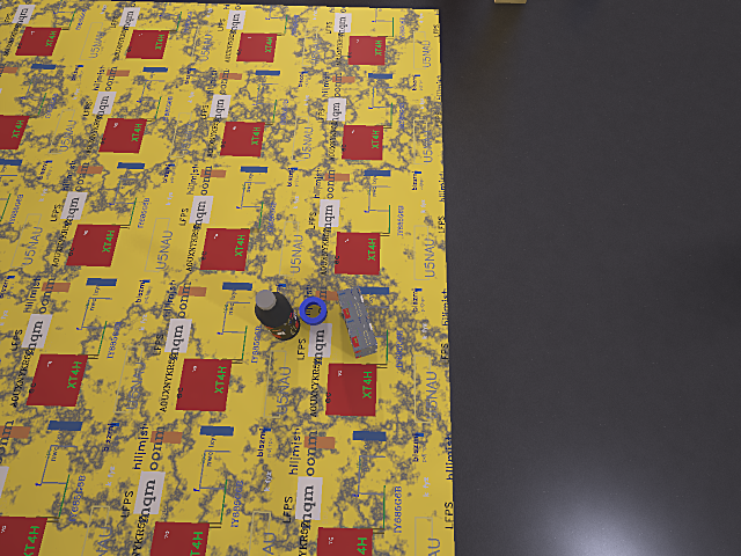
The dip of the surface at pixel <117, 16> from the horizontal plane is 0°.
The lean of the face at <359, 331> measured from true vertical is 90°.
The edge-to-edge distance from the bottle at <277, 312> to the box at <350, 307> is 8.4 cm.
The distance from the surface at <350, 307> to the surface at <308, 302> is 10.7 cm.
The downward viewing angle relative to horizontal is 70°.
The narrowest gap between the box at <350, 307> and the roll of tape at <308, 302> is 2.6 cm.
